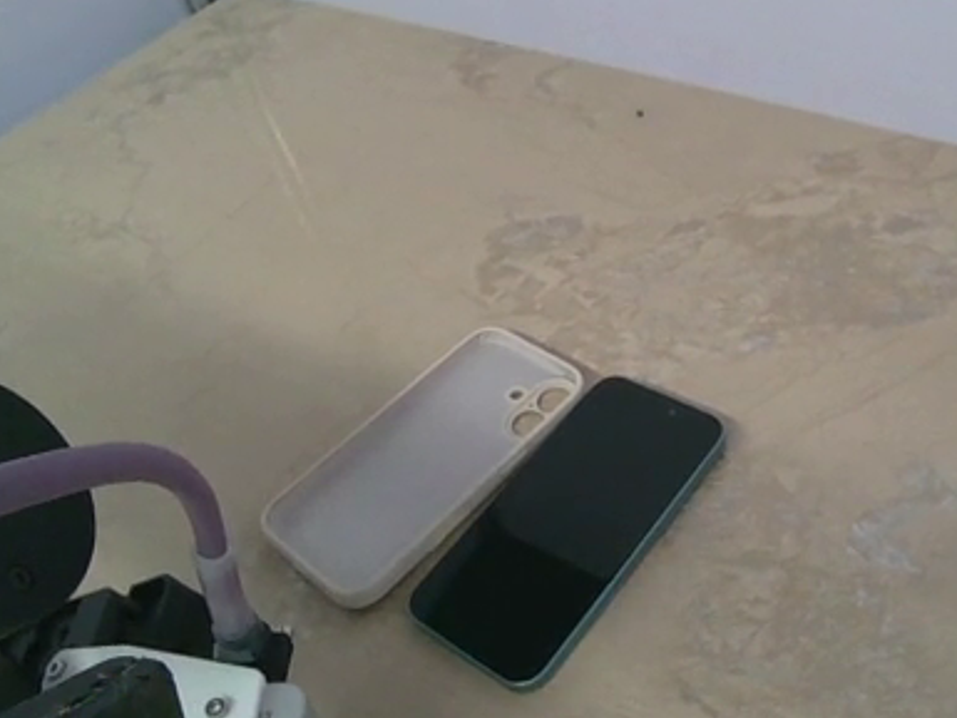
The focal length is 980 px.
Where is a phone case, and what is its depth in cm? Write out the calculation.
Position in the image: (406, 478)
Endpoints: (302, 572), (542, 349)
Size in the image = sqrt((542 - 302)^2 + (572 - 349)^2) = 328 px
Real size ≈ 15.6 cm
Depth = focal length * real size / size in the image = 980 * 15.6 / 328 = 46.6 cm
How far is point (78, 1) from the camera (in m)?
0.796
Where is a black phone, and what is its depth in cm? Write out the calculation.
Position in the image: (528, 577)
Endpoints: (464, 656), (667, 398)
Size in the image = sqrt((667 - 464)^2 + (656 - 398)^2) = 328 px
Real size ≈ 14.4 cm
Depth = focal length * real size / size in the image = 980 * 14.4 / 328 = 43.0 cm
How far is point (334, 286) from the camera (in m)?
0.552
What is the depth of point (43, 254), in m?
0.620
